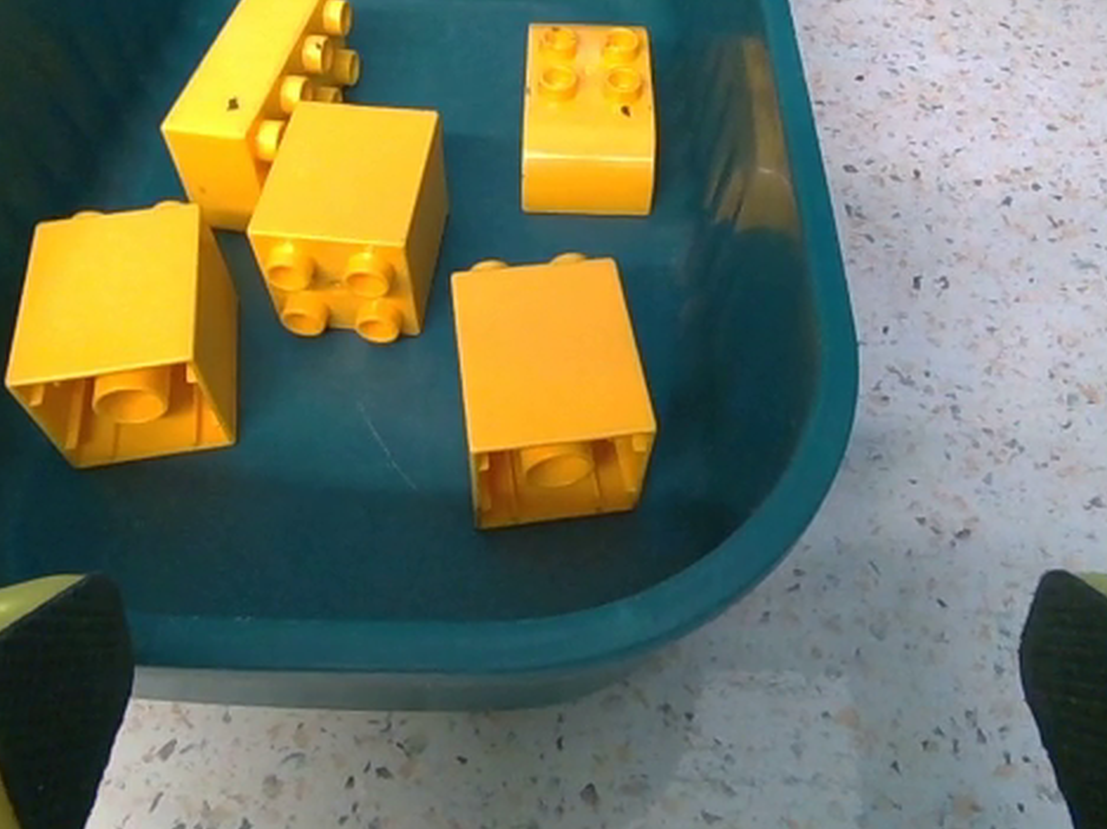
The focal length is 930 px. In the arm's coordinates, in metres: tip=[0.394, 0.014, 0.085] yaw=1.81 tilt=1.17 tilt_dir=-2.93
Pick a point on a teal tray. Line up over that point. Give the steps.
Teal tray: at (806, 227)
Spot straight below the gripper: (569, 659)
Offset right in the picture ≈ 0.038 m
Offset up in the picture ≈ 0.066 m
Picture right, in the arm's axes = (cos(yaw), sin(yaw)) = (cos(1.81), sin(1.81)) = (-0.237, 0.972)
Picture up, in the arm's axes = (-sin(yaw), cos(yaw)) = (-0.972, -0.237)
Move = offset right · picture right + offset up · picture up = 0.038 · (-0.237, 0.972) + 0.066 · (-0.972, -0.237) = (-0.073, 0.021) m
Goal = tip + move = (0.394, 0.014) + (-0.073, 0.021) = (0.321, 0.035) m
Distance to move = √((-0.073)² + 0.021²) = 0.076 m
Lined up before the move (within 0.02 m)? 0.076 ≥ 0.02, so no
